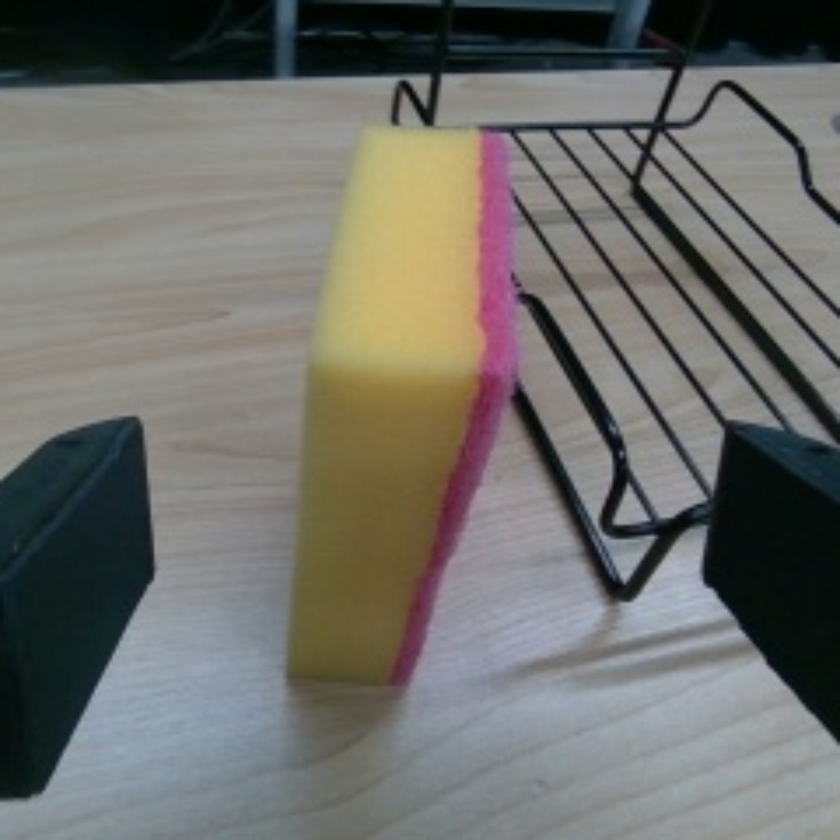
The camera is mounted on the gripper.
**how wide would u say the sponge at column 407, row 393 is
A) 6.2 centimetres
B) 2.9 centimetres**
B

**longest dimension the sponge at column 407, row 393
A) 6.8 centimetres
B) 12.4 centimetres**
B

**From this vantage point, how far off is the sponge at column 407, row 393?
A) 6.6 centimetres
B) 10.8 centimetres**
B

